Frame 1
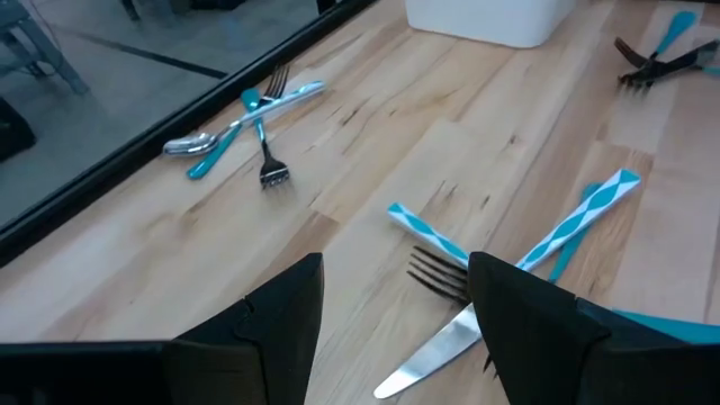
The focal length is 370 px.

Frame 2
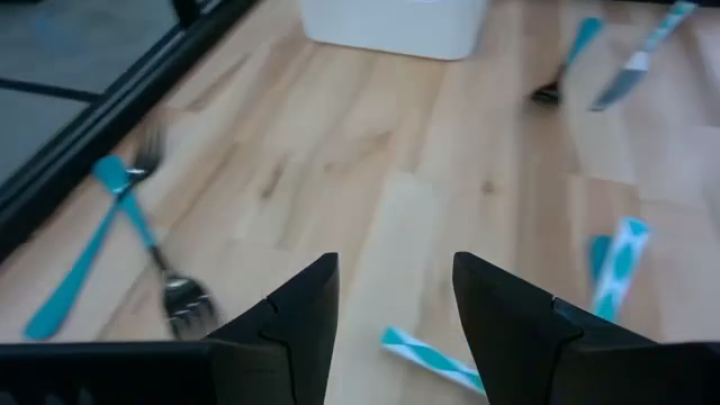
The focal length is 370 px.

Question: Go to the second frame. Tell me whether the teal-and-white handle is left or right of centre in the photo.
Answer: Right.

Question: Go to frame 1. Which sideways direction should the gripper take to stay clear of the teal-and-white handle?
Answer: Left.

